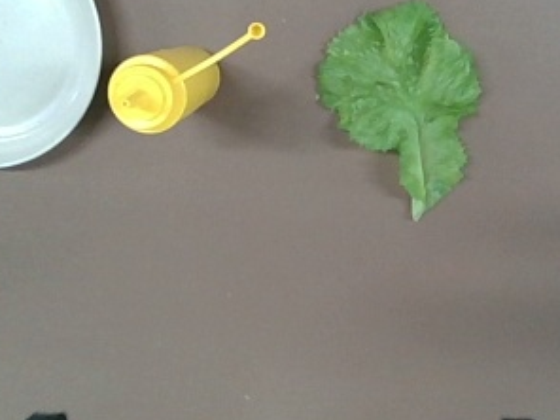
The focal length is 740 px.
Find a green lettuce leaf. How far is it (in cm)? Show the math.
Pixel: (400, 82)
Edge pixels: (352, 22), (464, 165)
Size in pixels = √((464 - 352)² + (165 - 22)²) = 182 px
Real size ≈ 14.3 cm
Distance from the camera = focal length · real size / size in pixels = 740 · 14.3 / 182 = 58.1 cm
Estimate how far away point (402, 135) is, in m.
0.573
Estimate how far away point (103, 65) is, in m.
0.576
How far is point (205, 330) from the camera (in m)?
0.625
